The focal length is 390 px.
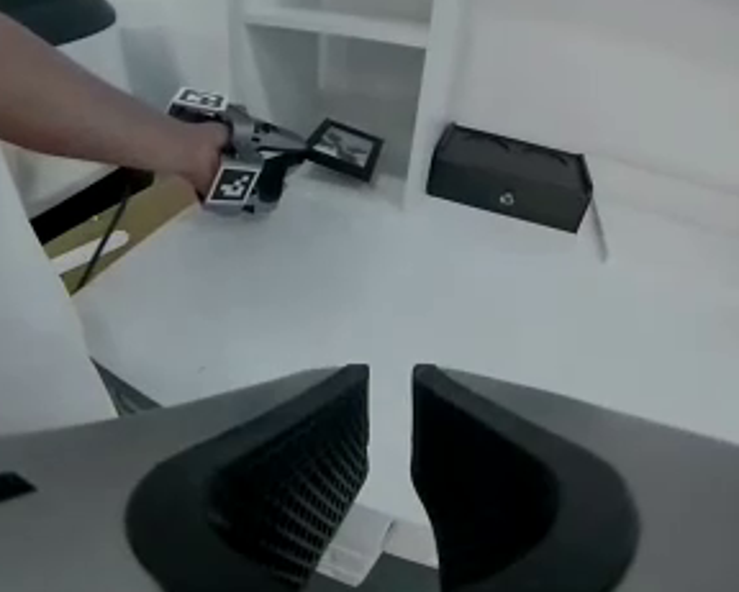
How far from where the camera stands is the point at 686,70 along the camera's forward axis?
427 mm

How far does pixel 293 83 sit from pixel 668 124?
64.8 cm

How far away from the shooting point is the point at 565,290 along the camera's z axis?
1.489 feet

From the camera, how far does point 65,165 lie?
624mm

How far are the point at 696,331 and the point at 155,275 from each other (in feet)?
2.144

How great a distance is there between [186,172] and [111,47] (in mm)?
580

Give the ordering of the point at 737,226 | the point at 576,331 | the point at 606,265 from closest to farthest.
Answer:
the point at 576,331
the point at 606,265
the point at 737,226

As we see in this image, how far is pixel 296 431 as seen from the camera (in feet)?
0.283

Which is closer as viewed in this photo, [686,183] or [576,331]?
[576,331]

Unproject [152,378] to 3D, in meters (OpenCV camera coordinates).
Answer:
(-0.195, 0.081, 0.342)

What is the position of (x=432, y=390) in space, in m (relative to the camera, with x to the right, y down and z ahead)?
(0.016, 0.024, 0.100)

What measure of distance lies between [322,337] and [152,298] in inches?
7.41

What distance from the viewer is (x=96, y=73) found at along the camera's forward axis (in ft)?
1.995

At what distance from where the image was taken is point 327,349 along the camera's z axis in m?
0.381

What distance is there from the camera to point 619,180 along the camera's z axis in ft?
1.918

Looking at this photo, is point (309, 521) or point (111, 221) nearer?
point (309, 521)

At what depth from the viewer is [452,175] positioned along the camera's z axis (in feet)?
1.780

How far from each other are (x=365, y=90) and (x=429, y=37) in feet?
1.033

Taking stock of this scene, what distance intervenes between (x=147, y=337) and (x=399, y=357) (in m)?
0.245

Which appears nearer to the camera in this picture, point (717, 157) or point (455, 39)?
point (455, 39)

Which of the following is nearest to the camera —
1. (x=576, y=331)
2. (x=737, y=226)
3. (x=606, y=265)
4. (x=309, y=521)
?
(x=309, y=521)

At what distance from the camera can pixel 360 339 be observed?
39.2cm

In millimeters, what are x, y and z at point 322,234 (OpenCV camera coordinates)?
(-61, -77, 493)
